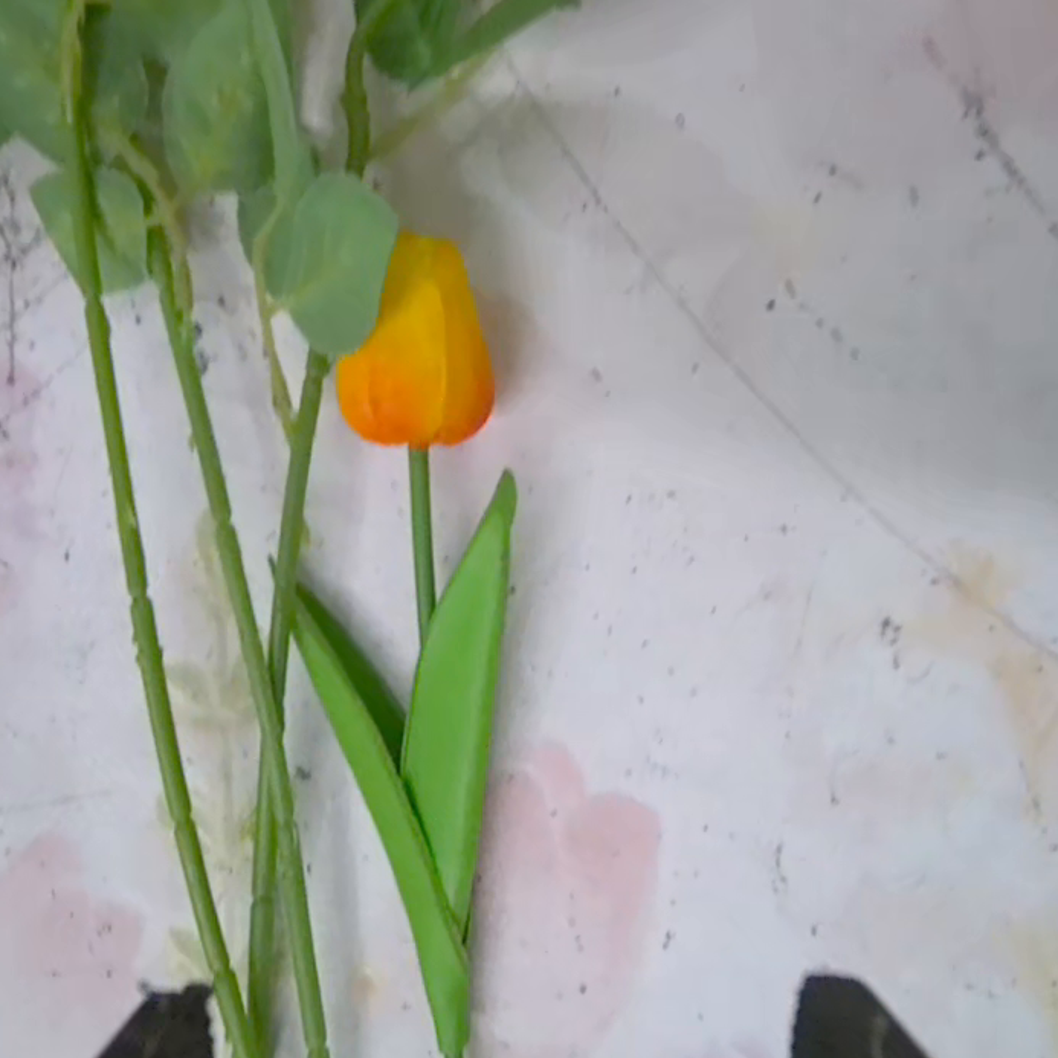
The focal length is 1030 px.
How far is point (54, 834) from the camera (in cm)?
28.0
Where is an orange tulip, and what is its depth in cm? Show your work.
Pixel: (414, 348)
Opposite edges: (386, 447), (468, 277)
Span in pixels = sqrt((468 - 386)^2 + (447 - 277)^2) = 189 px
True span ≈ 3.9 cm
Distance = focal length * true span / span in pixels = 1030 * 3.9 / 189 = 21.3 cm
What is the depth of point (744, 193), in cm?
23.0
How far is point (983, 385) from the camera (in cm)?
21.4
